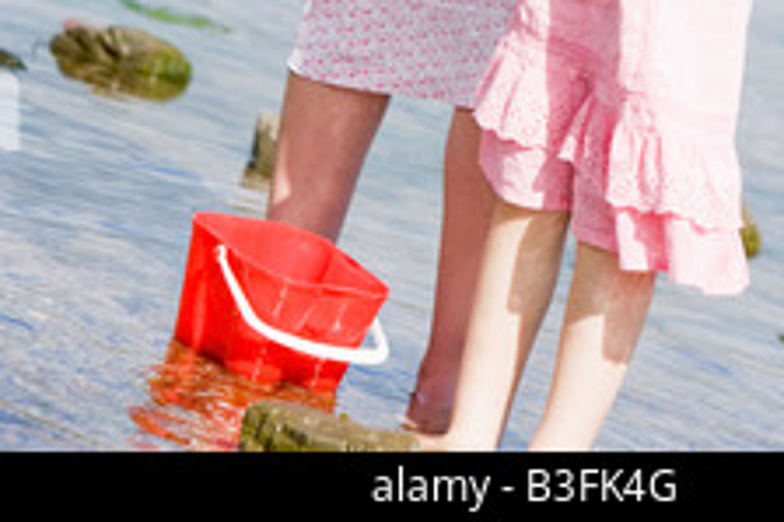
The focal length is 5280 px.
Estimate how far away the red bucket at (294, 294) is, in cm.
763.3
